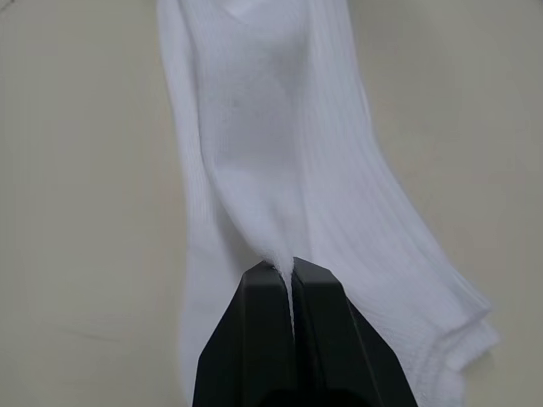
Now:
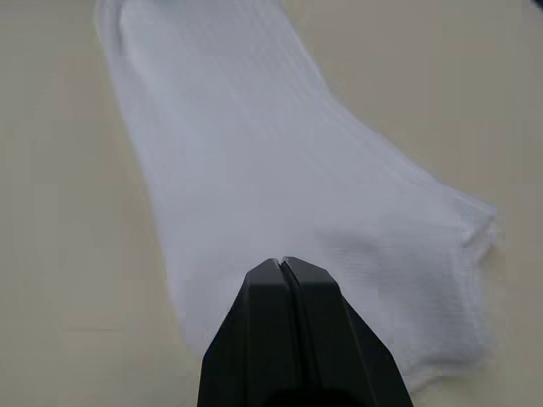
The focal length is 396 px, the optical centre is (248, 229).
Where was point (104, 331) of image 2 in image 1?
[98, 343]
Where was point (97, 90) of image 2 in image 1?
[143, 89]
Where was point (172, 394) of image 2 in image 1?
out of view
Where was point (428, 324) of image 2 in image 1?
out of view
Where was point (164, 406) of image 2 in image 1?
out of view
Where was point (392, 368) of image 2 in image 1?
on the gripper
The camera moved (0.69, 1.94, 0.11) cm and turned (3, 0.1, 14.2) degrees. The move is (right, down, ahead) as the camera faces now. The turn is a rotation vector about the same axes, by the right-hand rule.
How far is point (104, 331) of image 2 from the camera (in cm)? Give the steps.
In image 1: (98, 343)
Lens distortion: small
With the camera's turn undone = (98, 343) rotated by (-3, -0.1, -14.2) degrees = (130, 400)
Parallax in y = 400 − 331 = 69 px
Pixels from centre = 400 − 229 = 171 px
Depth = (focal length × move down − pixels from centre × move ahead) ÷ parallax = (396 × 1.94 − 171 × 0.11) ÷ 69 = (768.24 − 18.81) ÷ 69 = 749.43 ÷ 69 = 10.9 cm
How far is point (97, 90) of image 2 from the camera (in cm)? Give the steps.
In image 1: (143, 89)
Lens distortion: small
With the camera's turn undone = (143, 89) rotated by (-3, -0.1, -14.2) degrees = (116, 141)
Parallax in y = 141 − 90 = 51 px
Pixels from centre = 141 − 229 = -88 px
Depth = (focal length × move down − pixels from centre × move ahead) ÷ parallax = (396 × 1.94 − (-88) × 0.11) ÷ 51 = (768.24 − (-9.68)) ÷ 51 = 777.92 ÷ 51 = 15.3 cm
